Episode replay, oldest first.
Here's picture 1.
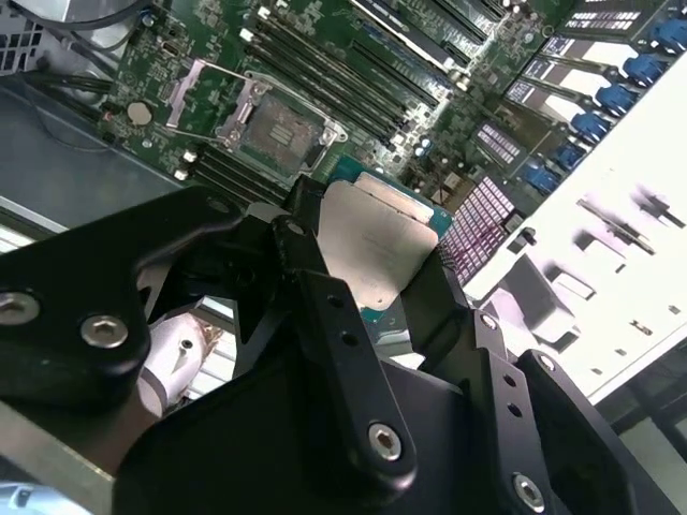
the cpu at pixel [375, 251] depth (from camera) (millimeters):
149
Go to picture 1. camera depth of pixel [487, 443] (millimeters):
76
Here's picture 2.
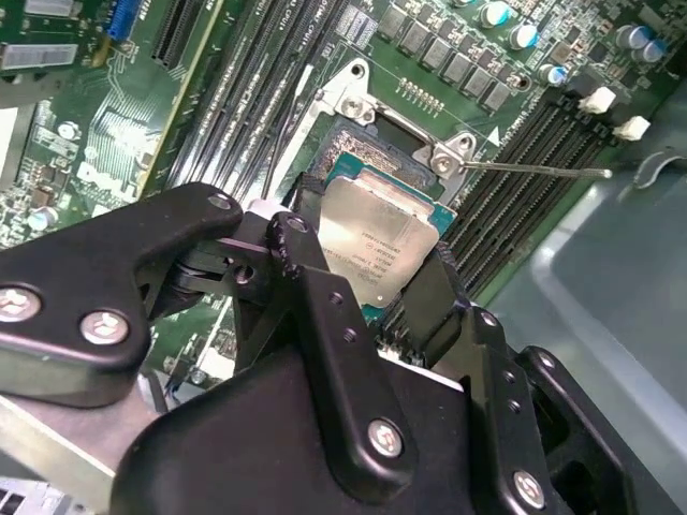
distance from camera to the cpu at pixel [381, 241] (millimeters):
147
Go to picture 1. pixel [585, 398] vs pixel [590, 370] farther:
pixel [590, 370]
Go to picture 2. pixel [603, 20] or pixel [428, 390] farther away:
pixel [603, 20]
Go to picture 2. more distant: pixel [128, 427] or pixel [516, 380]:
pixel [516, 380]
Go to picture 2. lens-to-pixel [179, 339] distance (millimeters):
230
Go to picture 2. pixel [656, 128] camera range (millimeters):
180
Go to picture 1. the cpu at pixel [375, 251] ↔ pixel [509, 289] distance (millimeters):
288
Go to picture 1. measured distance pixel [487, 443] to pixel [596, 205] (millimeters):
435
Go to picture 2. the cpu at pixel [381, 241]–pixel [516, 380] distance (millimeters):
65
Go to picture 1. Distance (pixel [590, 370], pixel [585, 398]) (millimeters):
539
